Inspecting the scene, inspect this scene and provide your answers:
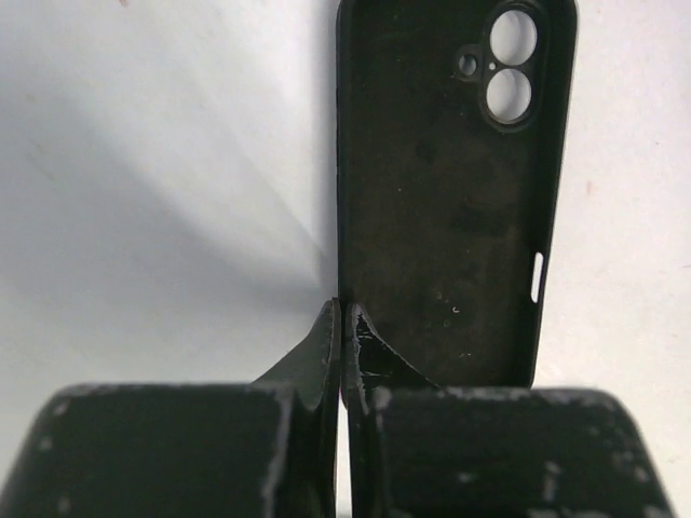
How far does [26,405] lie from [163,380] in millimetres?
40

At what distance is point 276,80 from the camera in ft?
0.406

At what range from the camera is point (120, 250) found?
0.410 ft

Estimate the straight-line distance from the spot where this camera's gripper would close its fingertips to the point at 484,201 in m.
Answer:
0.065

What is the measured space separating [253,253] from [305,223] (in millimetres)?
19

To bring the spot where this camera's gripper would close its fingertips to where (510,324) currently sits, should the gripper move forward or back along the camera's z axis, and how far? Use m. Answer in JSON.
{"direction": "forward", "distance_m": 0.023}

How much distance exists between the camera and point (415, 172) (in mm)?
144

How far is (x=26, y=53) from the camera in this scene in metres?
0.106

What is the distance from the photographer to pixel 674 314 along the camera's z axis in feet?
0.667

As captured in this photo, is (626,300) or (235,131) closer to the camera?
(235,131)

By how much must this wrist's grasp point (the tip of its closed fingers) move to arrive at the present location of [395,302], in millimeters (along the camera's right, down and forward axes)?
(19, -3, 6)

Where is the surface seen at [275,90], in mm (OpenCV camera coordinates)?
(-22, -51, 124)

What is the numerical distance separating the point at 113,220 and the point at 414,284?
10.0 cm

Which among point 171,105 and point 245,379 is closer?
point 171,105

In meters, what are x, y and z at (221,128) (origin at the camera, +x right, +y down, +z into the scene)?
(-0.037, -0.039, 0.123)

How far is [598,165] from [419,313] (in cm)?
9.3

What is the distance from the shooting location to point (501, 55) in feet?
0.470

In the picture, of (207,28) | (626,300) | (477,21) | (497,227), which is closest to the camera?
(207,28)

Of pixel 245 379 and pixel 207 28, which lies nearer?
pixel 207 28

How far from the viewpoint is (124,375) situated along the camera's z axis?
13.7 cm

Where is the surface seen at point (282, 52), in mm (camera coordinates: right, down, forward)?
(-19, -61, 122)

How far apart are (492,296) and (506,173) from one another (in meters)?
0.048

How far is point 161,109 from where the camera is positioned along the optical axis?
0.117m

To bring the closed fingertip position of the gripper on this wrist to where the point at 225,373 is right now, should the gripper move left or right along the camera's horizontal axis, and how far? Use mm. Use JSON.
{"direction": "left", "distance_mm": 41}

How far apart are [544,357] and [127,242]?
0.173 meters

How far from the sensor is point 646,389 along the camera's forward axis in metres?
0.214

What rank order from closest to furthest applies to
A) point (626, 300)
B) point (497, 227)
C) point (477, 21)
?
point (477, 21)
point (497, 227)
point (626, 300)
